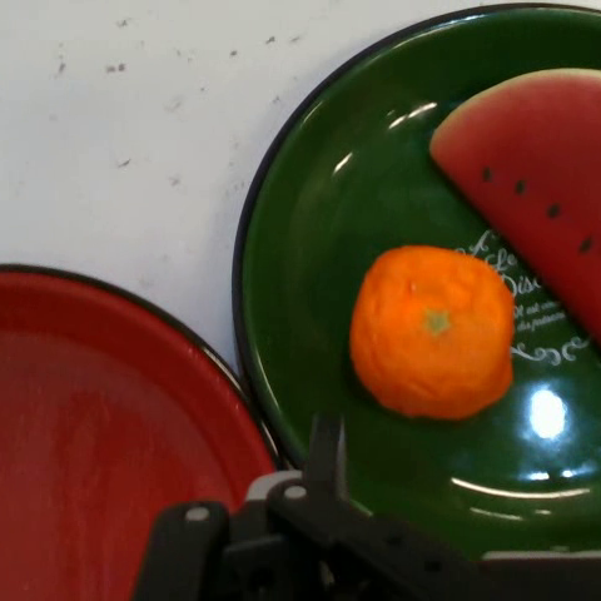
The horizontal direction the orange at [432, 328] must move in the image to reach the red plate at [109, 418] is left.
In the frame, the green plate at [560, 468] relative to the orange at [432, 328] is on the right.
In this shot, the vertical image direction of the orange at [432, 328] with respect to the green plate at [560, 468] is up.
